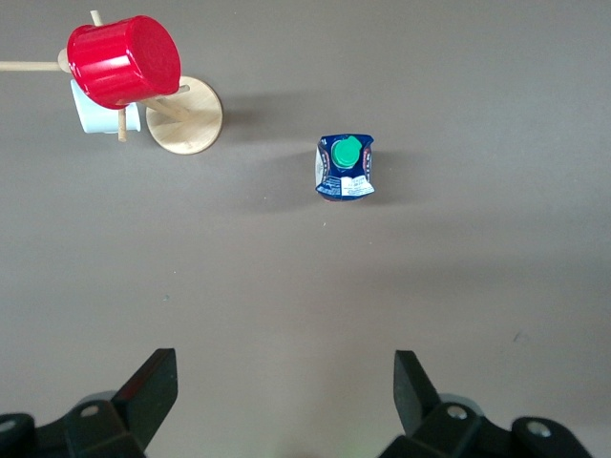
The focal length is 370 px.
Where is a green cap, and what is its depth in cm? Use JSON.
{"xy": [345, 150], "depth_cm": 41.2}
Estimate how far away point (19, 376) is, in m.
0.679
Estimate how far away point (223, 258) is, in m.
0.638
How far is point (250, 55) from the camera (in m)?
0.593
